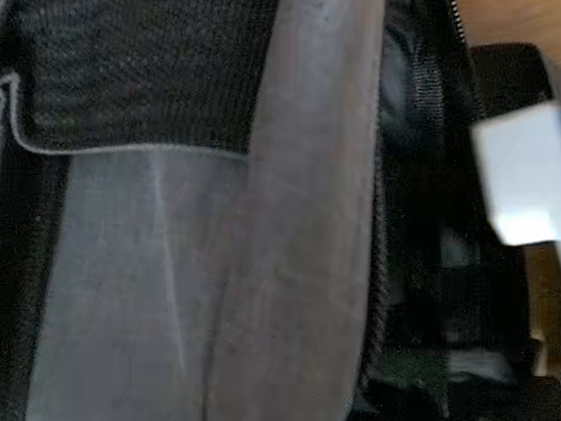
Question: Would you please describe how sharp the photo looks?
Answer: Blurry and soft.

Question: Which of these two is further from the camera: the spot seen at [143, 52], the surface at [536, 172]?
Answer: The surface at [536, 172]

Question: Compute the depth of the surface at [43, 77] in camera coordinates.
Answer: 11.1 centimeters

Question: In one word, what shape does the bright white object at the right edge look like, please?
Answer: Rectangular

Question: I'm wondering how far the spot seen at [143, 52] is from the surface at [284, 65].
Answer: 2.9 centimeters

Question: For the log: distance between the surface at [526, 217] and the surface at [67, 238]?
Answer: 10.5 centimeters

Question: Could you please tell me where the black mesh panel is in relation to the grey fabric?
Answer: The black mesh panel is on top of part of the grey fabric.

